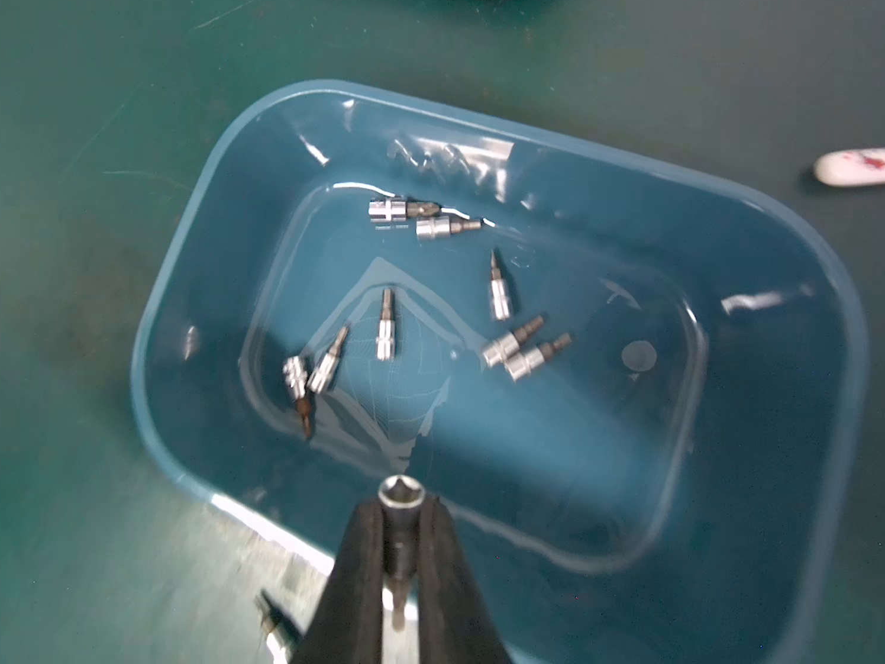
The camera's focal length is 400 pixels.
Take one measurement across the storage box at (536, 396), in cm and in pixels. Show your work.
True span ~ 25.4 cm
Endpoints: (152, 290), (844, 481)
Apparent span = sqrt((844 - 152)**2 + (481 - 290)**2) = 718 px
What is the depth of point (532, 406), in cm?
20.1
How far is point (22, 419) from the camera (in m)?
0.246
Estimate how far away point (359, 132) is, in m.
0.193
